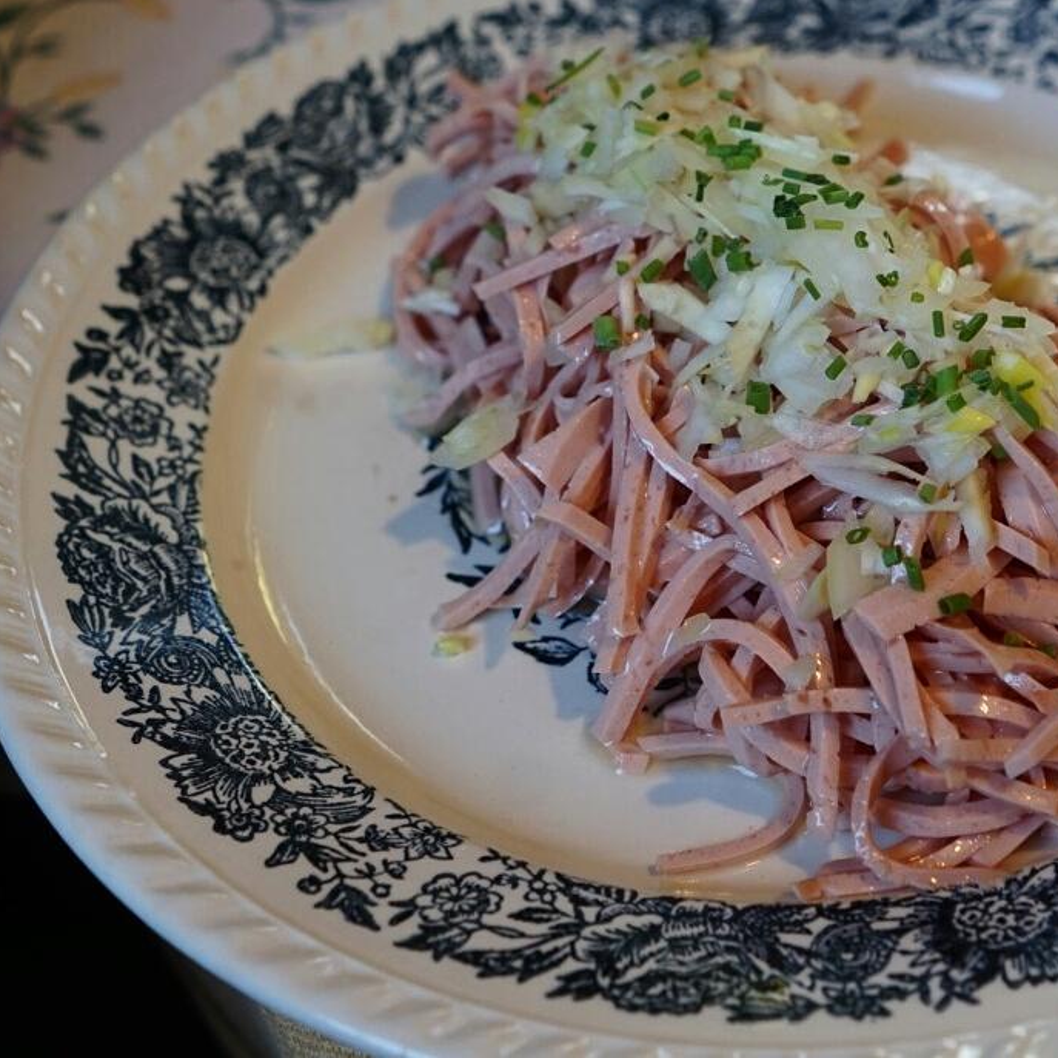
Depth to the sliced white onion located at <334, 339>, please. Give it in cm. 41.7 centimeters
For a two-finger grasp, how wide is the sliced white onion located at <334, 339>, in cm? 0.6 centimeters
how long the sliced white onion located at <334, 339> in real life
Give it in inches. 0.9 inches
